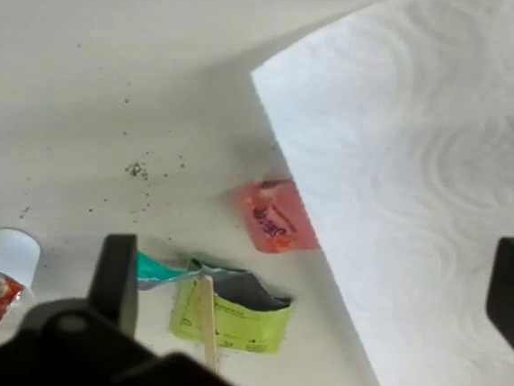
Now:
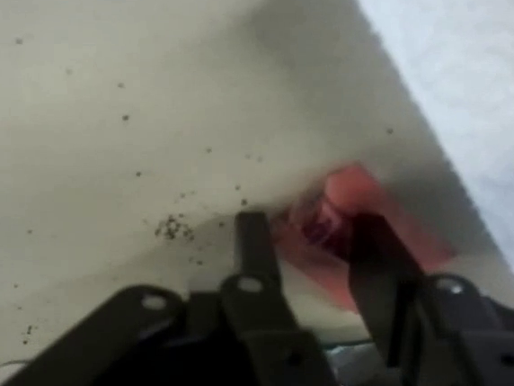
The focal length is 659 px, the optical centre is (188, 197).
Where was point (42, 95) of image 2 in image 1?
[82, 76]
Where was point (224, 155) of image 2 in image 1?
[177, 136]
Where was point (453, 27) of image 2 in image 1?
[305, 109]
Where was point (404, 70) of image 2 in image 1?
[274, 125]
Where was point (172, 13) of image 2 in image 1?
[167, 55]
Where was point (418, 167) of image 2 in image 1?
[285, 173]
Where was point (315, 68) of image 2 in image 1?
[238, 105]
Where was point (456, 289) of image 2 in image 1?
on the gripper
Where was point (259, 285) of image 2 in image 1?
on the gripper
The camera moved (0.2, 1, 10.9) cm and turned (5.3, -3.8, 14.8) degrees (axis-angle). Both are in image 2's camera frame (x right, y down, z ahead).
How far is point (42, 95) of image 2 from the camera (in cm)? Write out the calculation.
Same point in image 1: (82, 76)
Lens distortion: small
Corrected for the turn = (82, 76) rotated by (-5.3, 3.8, -14.8) degrees = (108, 163)
Disparity in y = 163 - 95 = 68 px
Pixels from centre = 163 - 197 = -34 px
Depth = (focal length × move down - pixels from centre × move ahead) / disparity = (659 × 1 - (-34) × 10.9) / 68 = (659 - (-370.6)) / 68 = 1029.6 / 68 = 15.1 cm
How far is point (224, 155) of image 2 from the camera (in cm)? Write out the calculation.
Same point in image 1: (177, 136)
Lens distortion: small
Corrected for the turn = (177, 136) rotated by (-5.3, 3.8, -14.8) degrees = (213, 196)
Disparity in y = 196 - 155 = 41 px
Pixels from centre = 196 - 197 = -1 px
Depth = (focal length × move down - pixels from centre × move ahead) / disparity = (659 × 1 - (-1) × 10.9) / 41 = (659 - (-10.9)) / 41 = 669.9 / 41 = 16.3 cm
